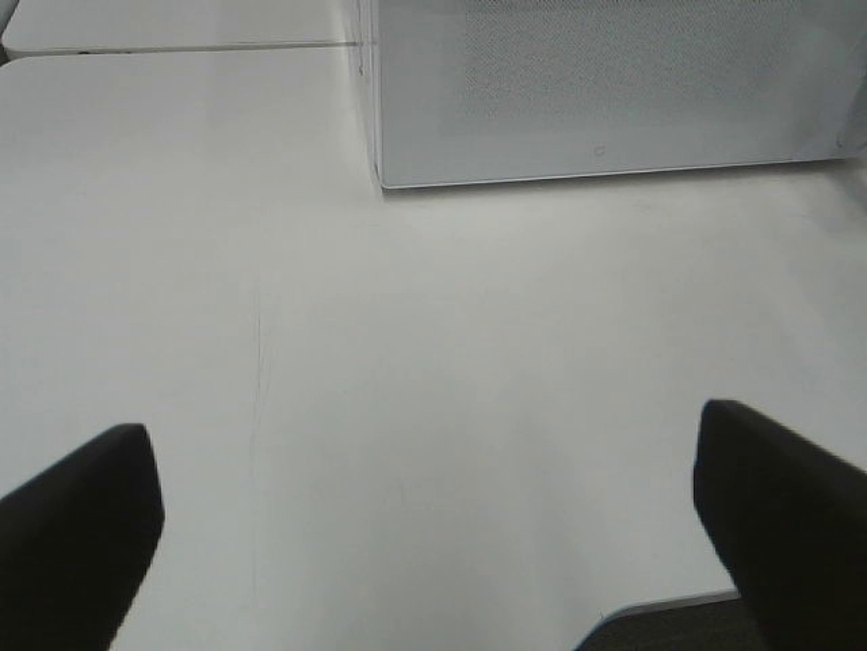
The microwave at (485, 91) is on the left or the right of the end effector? I'd say right.
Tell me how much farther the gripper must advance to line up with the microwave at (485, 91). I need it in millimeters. Roughly 376 millimeters ahead of the tips.
